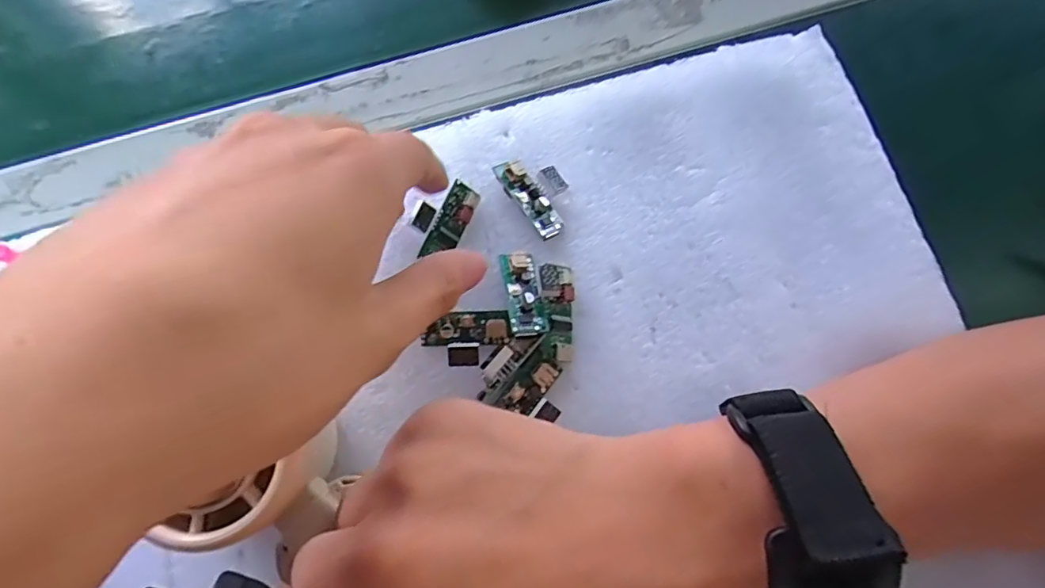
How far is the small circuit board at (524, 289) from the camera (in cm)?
21.9
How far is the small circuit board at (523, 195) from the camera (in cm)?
23.6
